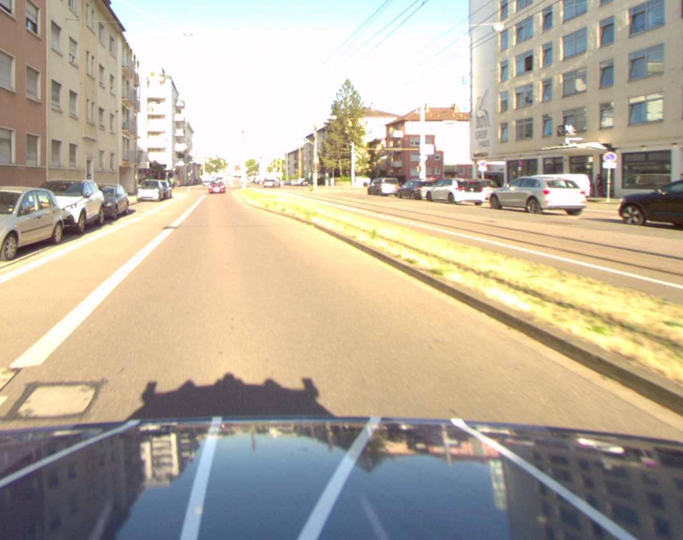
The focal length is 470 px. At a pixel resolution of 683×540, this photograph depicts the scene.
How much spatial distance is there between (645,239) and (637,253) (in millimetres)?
3303

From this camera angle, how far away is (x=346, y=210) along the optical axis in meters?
24.5

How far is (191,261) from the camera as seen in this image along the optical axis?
30.5 feet

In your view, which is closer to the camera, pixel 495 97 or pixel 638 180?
pixel 638 180

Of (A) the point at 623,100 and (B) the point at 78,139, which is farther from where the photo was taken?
(A) the point at 623,100

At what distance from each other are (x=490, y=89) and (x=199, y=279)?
4765 cm

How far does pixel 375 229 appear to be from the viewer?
1551cm

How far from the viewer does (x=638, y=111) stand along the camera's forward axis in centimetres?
3488

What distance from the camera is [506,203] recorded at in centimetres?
2414

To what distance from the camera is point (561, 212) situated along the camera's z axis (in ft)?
71.9

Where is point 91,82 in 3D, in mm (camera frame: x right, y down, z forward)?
(-15909, -11749, 25694)

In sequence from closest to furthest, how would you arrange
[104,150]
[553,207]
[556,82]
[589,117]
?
[553,207] → [104,150] → [589,117] → [556,82]

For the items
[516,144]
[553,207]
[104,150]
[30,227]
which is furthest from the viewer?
[516,144]

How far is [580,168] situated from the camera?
40.5 metres

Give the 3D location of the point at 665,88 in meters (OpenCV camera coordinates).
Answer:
(18.03, -10.90, 31.66)

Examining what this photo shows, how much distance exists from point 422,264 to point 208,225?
8.69m

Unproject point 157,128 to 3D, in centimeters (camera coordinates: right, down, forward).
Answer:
(-3011, -2260, 6935)

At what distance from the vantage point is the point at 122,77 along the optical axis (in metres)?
34.7

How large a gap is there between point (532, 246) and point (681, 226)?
6625mm

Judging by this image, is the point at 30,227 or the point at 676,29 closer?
the point at 30,227

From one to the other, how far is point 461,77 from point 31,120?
146ft

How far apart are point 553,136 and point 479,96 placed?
484 inches

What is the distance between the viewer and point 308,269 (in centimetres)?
877
